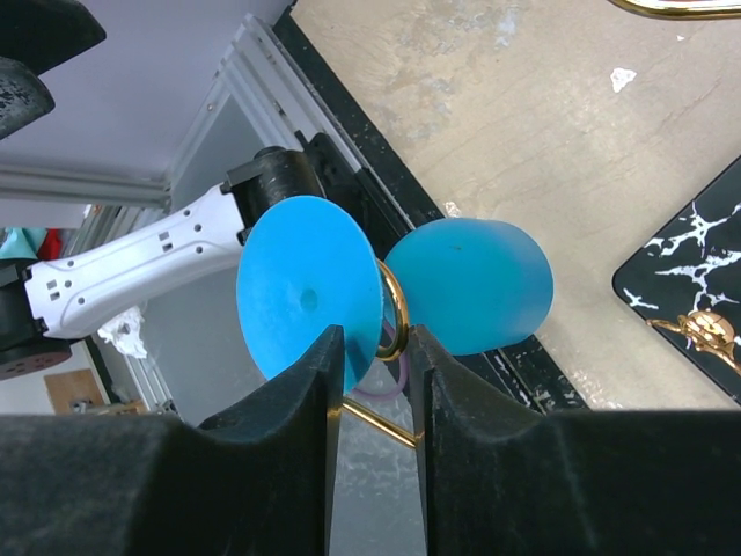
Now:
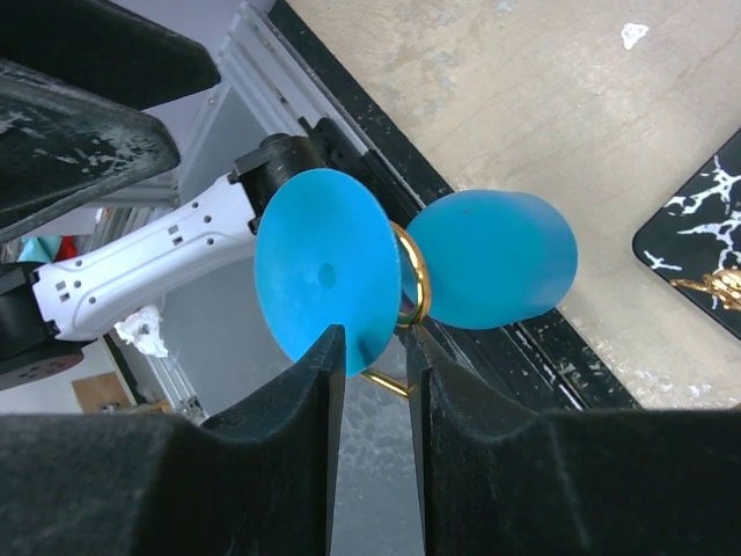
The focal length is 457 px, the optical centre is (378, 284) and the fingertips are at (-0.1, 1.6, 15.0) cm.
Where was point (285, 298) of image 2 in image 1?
[268, 315]
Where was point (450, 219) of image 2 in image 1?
[436, 246]
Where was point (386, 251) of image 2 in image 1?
[368, 278]
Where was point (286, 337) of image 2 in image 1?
[267, 353]
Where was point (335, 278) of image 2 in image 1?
[317, 303]
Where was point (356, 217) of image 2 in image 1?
[343, 241]
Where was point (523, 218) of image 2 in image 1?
[504, 249]
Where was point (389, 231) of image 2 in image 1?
[372, 259]
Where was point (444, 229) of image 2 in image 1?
[428, 255]
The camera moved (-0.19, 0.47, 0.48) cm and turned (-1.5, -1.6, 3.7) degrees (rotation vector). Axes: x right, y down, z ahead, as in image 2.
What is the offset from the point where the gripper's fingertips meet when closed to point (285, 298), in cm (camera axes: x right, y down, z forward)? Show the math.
Match in image 1: (268, 315)
Lens distortion: small
Corrected for the turn = (268, 315) rotated by (1.5, 1.6, -3.7) degrees = (283, 309)
Shift in y = 309 - 298 = 11 px
Pixels from centre = 309 - 284 = 25 px
Depth = (focal length * move down - pixels from centre * move ahead) / shift = (457 * 0.47 - 25 * 0.48) / 11 = (214.79 - 12) / 11 = 202.79 / 11 = 18.4 cm
Right of the camera = (x - centre x) * depth / focal length = (285 - 378) * 18.4 / 457 = -3.7 cm
Down from the camera = (y - centre y) * depth / focal length = (298 - 284) * 18.4 / 457 = 0.6 cm
From the fingertips = (right, down, depth) - fingertips = (-3.7, 0.6, 18.4) - (-0.1, 1.6, 15.0) = (-3.6, -1.0, 3.4) cm
Is that point where the fingertips would close? no
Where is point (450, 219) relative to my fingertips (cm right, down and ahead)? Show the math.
Match in image 1: (436, 246)
Lens distortion: small
Corrected for the turn = (436, 246) rotated by (1.5, 1.6, -3.7) degrees = (446, 230)
Shift in y = 230 - 219 = 11 px
Pixels from centre = 230 - 284 = -54 px
Depth = (focal length * move down - pixels from centre * move ahead) / shift = (457 * 0.47 - (-54) * 0.48) / 11 = (214.79 - (-25.92)) / 11 = 240.71 / 11 = 21.9 cm
Right of the camera = (x - centre x) * depth / focal length = (450 - 378) * 21.9 / 457 = 3.5 cm
Down from the camera = (y - centre y) * depth / focal length = (219 - 284) * 21.9 / 457 = -3.1 cm
From the fingertips = (right, down, depth) - fingertips = (3.5, -3.1, 21.9) - (-0.1, 1.6, 15.0) = (3.6, -4.7, 6.9) cm
Is that point where the fingertips would close? no
